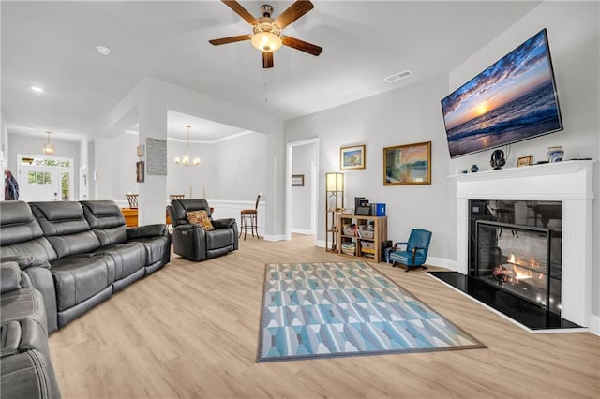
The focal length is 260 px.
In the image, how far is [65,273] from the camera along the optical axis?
2.13 m

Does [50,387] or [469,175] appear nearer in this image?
[50,387]

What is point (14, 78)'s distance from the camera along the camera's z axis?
4234 millimetres

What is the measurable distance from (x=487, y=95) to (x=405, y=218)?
217cm

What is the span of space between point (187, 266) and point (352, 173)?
3.35m

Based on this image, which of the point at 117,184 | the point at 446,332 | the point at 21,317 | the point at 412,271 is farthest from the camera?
the point at 117,184

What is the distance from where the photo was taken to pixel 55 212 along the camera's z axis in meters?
2.90

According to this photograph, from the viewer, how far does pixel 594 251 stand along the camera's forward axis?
6.91ft

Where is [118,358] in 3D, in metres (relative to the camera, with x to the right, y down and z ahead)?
(-1.20, 1.05, 1.72)

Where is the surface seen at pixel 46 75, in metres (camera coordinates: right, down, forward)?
(-4.03, -1.97, 4.14)

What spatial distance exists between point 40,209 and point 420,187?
16.2 ft

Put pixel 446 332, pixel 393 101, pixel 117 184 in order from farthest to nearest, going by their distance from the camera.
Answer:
pixel 117 184, pixel 393 101, pixel 446 332

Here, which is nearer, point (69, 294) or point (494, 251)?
point (69, 294)

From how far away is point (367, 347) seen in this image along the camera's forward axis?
6.03ft

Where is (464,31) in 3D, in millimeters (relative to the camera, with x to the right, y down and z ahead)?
(1841, -1882, 2920)

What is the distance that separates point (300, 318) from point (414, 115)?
3.63 meters

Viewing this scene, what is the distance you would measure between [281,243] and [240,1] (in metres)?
4.55

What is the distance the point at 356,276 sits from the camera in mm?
3494

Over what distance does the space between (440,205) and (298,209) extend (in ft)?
14.0

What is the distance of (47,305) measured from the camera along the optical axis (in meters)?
1.96

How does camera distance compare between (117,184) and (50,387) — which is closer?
(50,387)

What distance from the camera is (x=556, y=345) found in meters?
1.89

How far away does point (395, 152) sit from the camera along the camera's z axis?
448 centimetres
